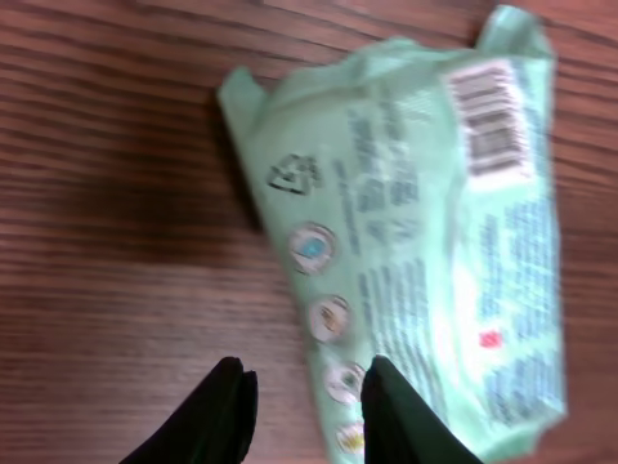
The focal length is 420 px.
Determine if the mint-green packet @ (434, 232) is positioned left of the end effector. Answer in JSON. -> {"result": false}
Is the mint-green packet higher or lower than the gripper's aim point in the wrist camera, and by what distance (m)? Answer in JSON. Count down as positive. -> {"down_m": -0.028}
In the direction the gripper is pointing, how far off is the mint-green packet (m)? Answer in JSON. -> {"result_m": 0.020}
